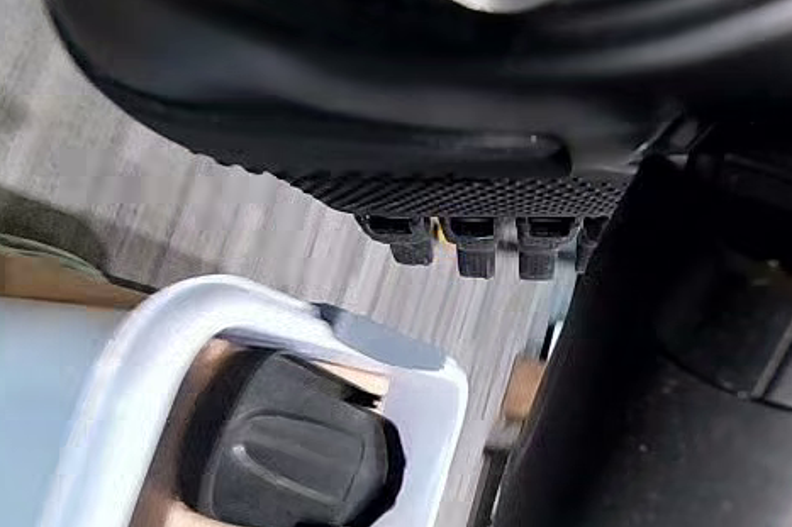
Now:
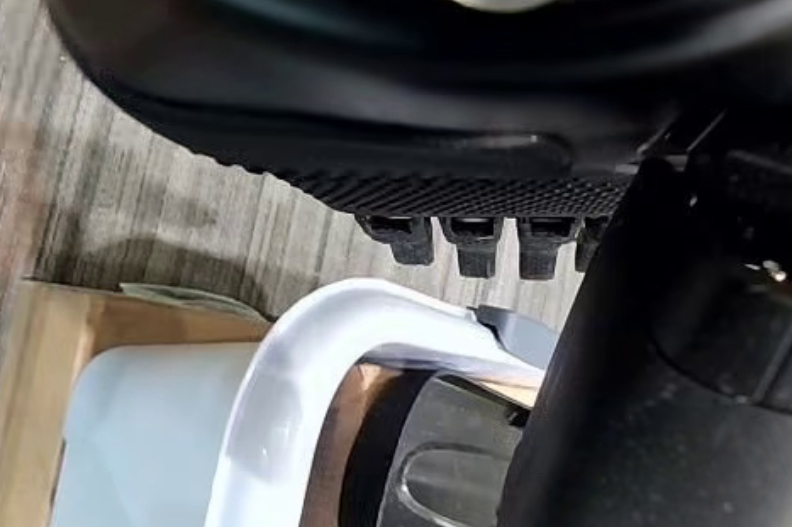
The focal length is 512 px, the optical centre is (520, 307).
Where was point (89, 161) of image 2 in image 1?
out of view
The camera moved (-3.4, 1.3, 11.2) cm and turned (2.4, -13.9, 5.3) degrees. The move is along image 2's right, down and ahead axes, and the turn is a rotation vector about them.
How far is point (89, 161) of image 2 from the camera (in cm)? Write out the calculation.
Match in image 1: out of view, so can't triangulate
Estimated depth ~ 46.0 cm
